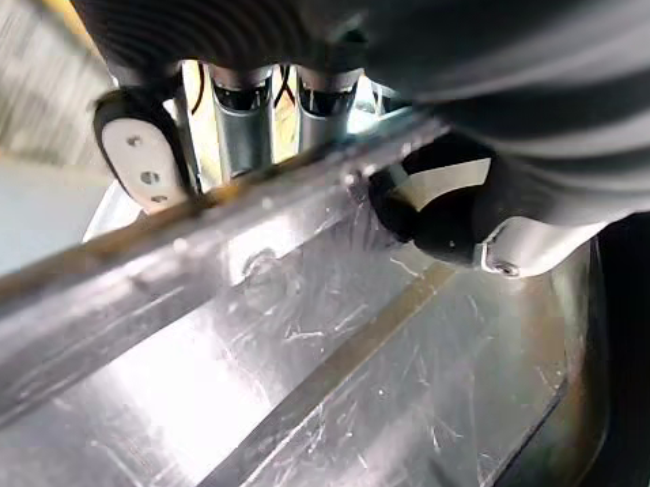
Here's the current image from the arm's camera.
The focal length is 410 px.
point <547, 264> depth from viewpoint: 8.8 cm
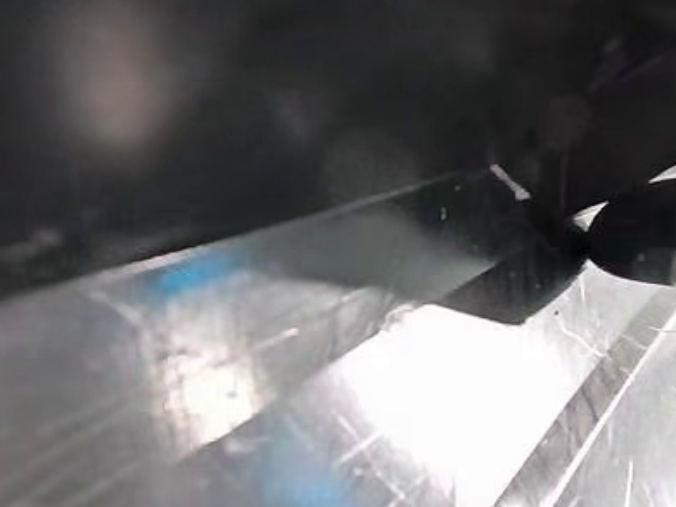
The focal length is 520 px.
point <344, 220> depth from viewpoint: 8.3 cm
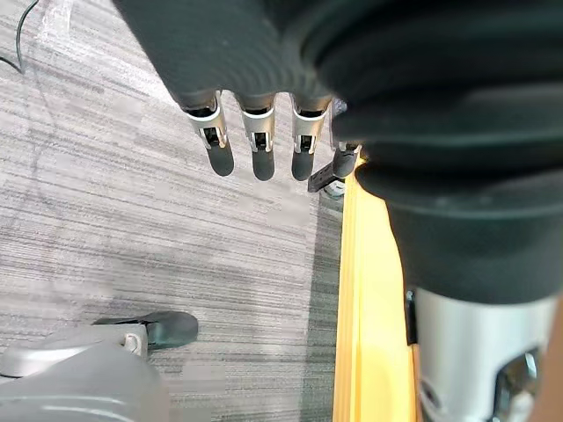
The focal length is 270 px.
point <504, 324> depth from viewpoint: 7.1 cm
